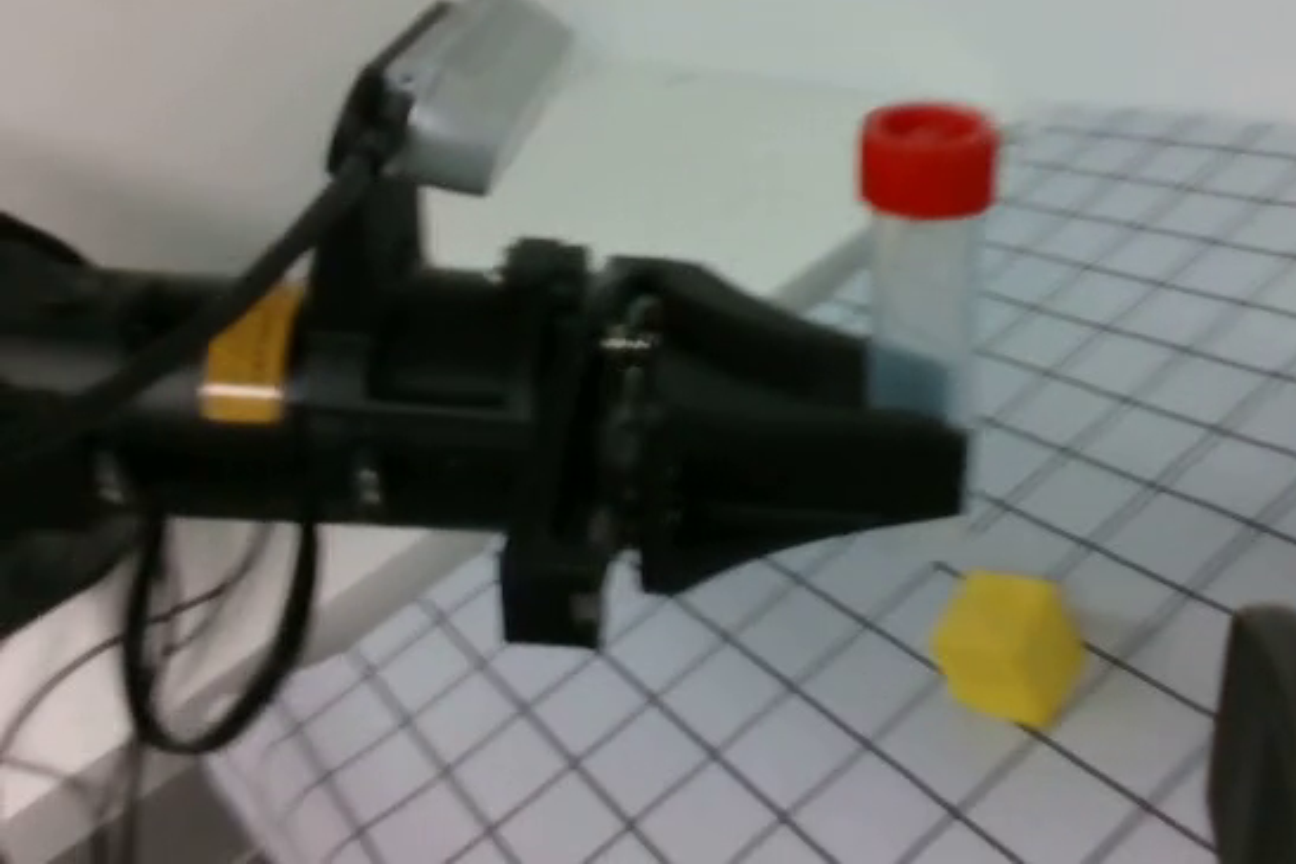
<question>Width of the yellow cube please.
(A) 1.6cm (B) 2.9cm (C) 5.1cm</question>
<answer>(C) 5.1cm</answer>
<question>From the camera, how far is the yellow cube?
(A) 45.7cm (B) 275.8cm (C) 83.2cm (D) 151.5cm</question>
<answer>(A) 45.7cm</answer>
